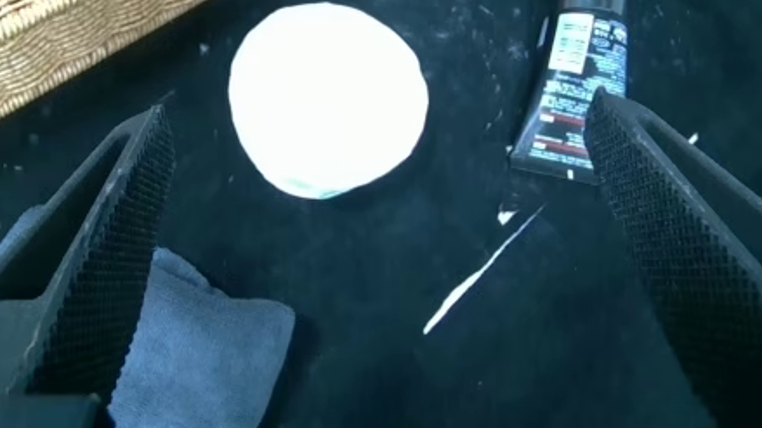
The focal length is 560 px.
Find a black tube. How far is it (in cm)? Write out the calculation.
Location: (584, 37)
Edges: (543, 65), (624, 86)
Apparent size = √((624 − 543)² + (86 − 65)²) = 84 px
Real size ≈ 5.1 cm
Depth = focal length × real size ÷ apparent size = 560 × 5.1 ÷ 84 = 34.0 cm
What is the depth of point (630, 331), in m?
0.315
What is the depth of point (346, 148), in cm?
28.4
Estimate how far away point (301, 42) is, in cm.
29.3
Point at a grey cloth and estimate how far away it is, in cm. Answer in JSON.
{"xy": [210, 343], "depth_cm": 23.3}
